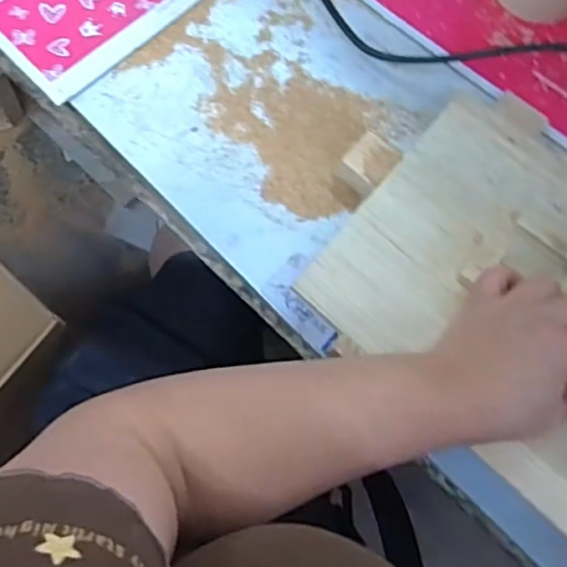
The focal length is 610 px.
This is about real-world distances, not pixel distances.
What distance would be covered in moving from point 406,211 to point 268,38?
0.612ft

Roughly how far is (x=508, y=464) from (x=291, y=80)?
0.970ft

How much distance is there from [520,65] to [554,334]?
260 millimetres

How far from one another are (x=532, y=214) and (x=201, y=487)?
11.58 inches

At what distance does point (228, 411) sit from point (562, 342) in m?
0.187

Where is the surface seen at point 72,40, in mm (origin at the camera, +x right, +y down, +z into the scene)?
(-174, -199, 451)

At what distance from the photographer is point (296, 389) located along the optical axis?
34.9 centimetres

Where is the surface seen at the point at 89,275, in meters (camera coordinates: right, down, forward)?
(-0.361, -0.017, 1.108)

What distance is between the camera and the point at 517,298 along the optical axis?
1.327 ft

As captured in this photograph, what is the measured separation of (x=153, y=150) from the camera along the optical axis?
448 millimetres

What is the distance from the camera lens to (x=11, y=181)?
110.2 centimetres

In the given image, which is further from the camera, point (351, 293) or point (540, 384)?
point (351, 293)

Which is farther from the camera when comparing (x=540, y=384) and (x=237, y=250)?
(x=237, y=250)

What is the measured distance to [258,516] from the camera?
1.079 feet

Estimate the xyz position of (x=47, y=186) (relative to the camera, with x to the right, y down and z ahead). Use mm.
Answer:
(-453, -181, 1095)

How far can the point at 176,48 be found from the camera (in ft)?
1.549

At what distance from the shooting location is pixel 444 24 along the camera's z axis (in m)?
0.522

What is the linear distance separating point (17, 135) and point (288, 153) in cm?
84.6

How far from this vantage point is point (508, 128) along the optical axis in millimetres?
478

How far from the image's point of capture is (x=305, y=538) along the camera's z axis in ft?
0.939
